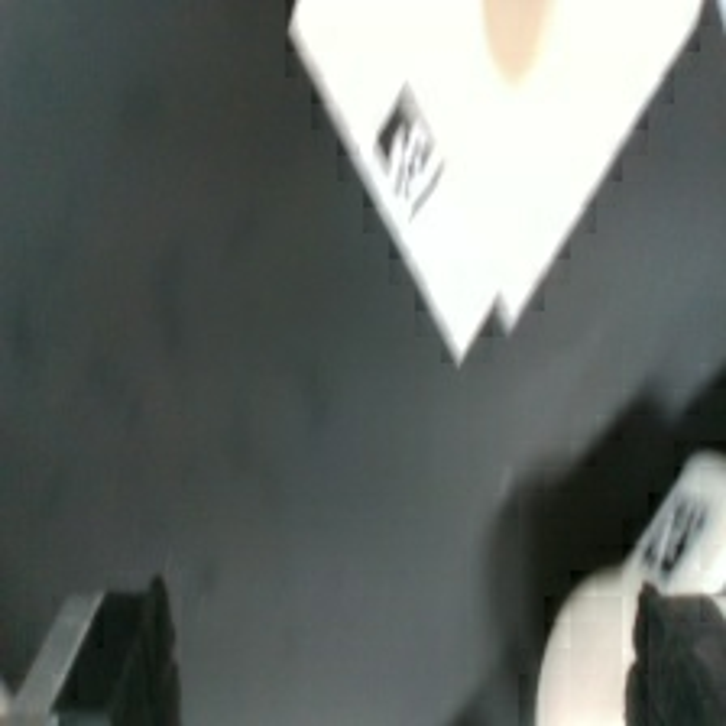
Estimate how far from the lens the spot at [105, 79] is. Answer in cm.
17.5 centimetres or so.
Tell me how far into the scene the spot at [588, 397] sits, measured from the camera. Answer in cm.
That's 20.0 centimetres.
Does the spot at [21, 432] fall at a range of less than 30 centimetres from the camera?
Yes.
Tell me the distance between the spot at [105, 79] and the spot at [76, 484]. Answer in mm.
Around 87 millimetres.
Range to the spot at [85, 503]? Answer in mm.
I'd say 199 millimetres.
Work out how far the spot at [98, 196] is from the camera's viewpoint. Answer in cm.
Roughly 18.1 centimetres from the viewpoint.
